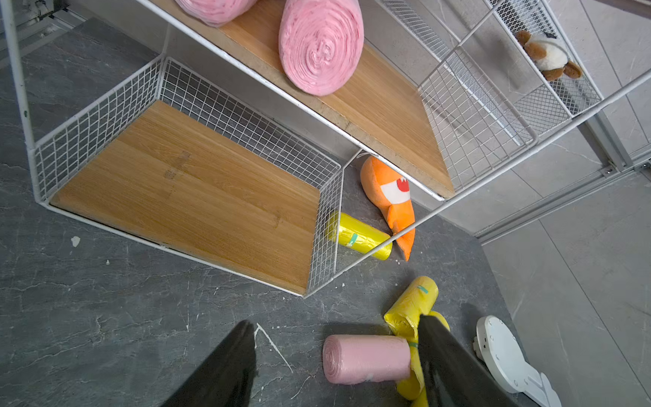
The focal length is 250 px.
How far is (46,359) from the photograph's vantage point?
0.706ft

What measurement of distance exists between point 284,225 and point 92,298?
0.720ft

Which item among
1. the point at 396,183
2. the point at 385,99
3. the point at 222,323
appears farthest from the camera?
the point at 396,183

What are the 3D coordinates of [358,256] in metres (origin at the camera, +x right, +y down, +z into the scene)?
(0.064, 0.094, 0.480)

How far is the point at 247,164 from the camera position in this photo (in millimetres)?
417

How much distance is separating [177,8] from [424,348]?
0.19m

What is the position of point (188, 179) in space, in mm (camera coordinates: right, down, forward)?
(-182, -30, 345)

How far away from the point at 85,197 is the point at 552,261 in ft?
3.45

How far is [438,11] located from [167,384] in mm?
600

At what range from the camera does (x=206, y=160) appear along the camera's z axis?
37.5 centimetres

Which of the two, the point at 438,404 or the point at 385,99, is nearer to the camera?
the point at 438,404

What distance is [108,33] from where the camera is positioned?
399 mm

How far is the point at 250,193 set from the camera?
392 mm

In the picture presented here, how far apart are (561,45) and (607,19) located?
18.5 cm

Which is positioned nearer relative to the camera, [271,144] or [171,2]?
[171,2]

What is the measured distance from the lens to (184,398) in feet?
0.21

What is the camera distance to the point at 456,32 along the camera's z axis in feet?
1.42

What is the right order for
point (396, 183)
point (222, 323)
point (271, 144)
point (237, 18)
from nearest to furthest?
point (237, 18) → point (222, 323) → point (271, 144) → point (396, 183)

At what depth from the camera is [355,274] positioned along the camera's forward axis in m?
0.45

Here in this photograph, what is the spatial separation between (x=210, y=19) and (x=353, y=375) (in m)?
0.36

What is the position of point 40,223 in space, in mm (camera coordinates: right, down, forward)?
(-269, 17, 252)

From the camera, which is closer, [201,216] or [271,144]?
[201,216]

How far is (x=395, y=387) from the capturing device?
0.39 metres
